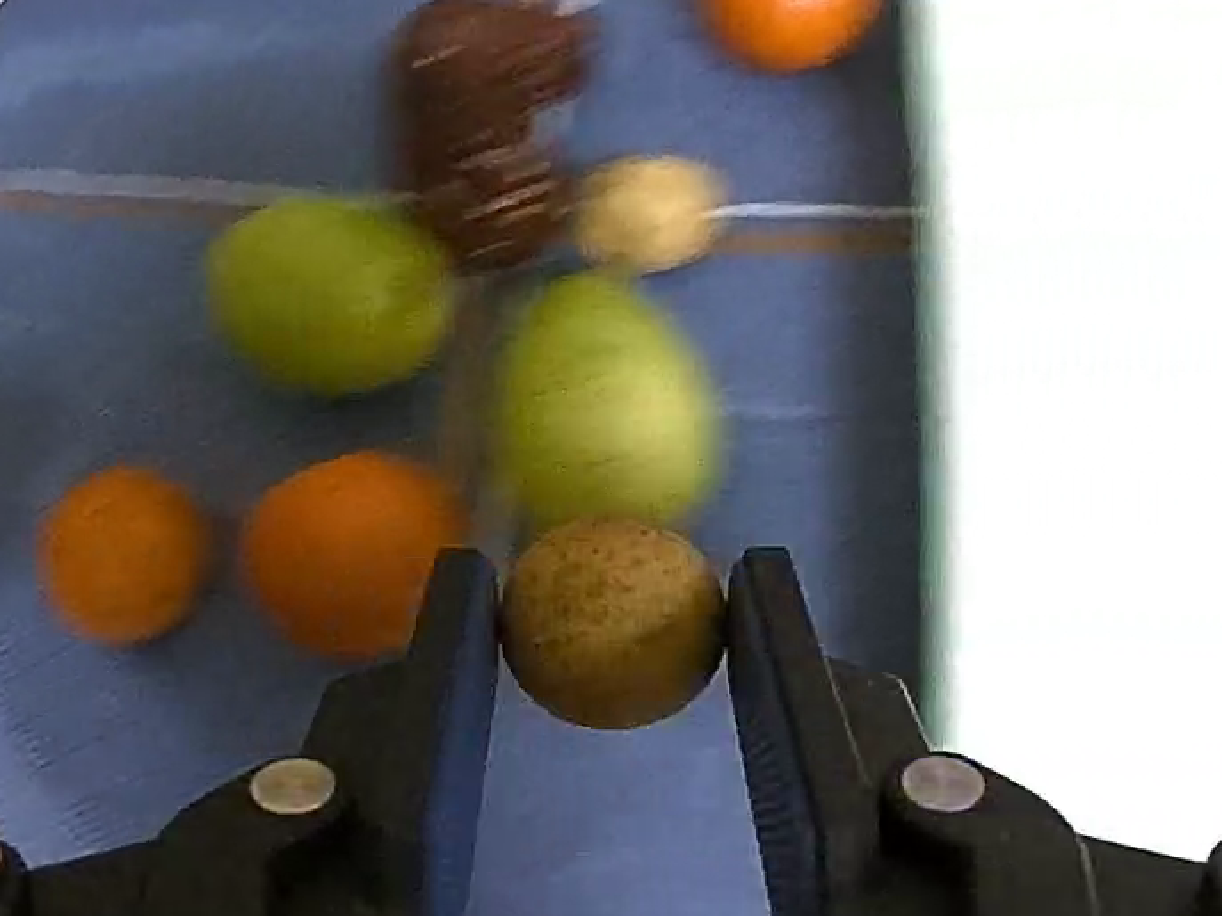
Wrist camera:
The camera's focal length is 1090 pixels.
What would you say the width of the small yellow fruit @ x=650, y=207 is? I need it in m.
Roughly 0.026m.
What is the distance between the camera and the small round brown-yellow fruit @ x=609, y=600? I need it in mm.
Roughly 112mm.
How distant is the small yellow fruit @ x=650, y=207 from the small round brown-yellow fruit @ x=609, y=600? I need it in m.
Roughly 0.106m.
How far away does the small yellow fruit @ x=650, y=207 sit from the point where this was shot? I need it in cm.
Roughly 20.6cm.
